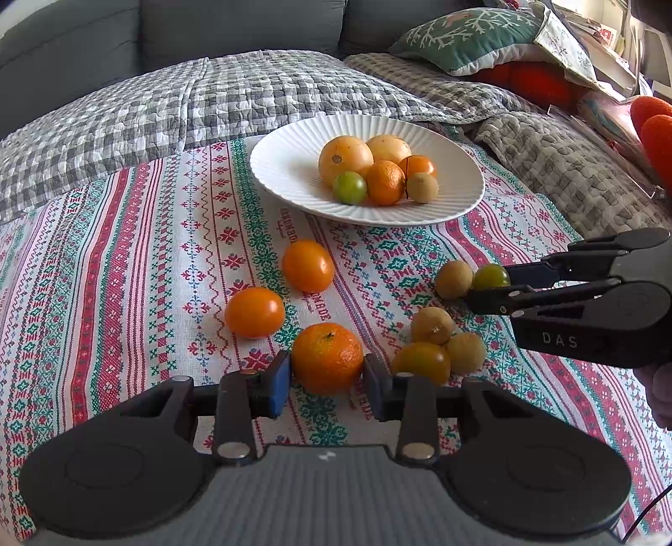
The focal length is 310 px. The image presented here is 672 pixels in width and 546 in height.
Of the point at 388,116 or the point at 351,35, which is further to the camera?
the point at 351,35

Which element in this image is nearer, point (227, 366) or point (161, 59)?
point (227, 366)

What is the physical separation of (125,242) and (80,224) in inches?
3.50

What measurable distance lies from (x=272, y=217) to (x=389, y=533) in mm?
242

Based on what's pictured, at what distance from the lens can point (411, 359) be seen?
15.7 centimetres

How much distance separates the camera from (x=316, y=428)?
0.153 metres

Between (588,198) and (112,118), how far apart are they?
2.019 feet

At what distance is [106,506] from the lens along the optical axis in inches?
1.39

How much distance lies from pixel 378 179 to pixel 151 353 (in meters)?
0.210

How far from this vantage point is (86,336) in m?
0.175

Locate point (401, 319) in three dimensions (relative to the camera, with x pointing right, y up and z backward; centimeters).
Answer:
(4.8, -2.1, -19.7)

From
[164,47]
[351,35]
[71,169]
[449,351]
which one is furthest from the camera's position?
[351,35]

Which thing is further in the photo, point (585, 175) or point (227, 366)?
point (585, 175)

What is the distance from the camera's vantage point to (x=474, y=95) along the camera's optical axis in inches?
15.36

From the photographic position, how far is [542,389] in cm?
16.0

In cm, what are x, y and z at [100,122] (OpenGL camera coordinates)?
(-30.9, 22.5, -29.9)

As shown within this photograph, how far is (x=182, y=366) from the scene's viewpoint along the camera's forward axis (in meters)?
0.164

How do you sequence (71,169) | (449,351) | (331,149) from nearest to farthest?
(449,351), (331,149), (71,169)

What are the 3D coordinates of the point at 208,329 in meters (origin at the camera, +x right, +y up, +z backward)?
(-0.074, -0.026, -0.185)

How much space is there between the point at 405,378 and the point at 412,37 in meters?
0.748

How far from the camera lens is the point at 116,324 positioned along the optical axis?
7.10 inches

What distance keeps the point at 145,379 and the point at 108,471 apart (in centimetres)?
13.2

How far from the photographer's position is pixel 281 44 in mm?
640
